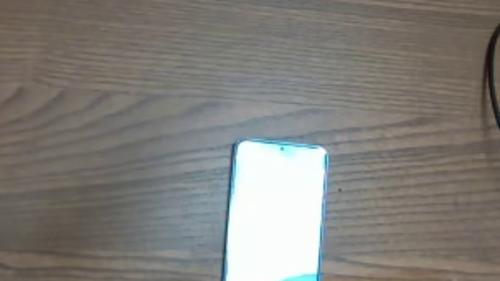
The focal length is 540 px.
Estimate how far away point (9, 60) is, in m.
0.396
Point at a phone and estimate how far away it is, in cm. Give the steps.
Position in the image: (276, 219)
Edges: (227, 240), (321, 247)
Size in the image = sqrt((321 - 227)^2 + (247 - 240)^2) = 94 px
Physical size ≈ 7.4 cm
Distance from the camera = focal length * physical size / size in the image = 540 * 7.4 / 94 = 42.5 cm
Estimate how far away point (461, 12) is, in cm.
47.2
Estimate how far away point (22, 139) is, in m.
0.394
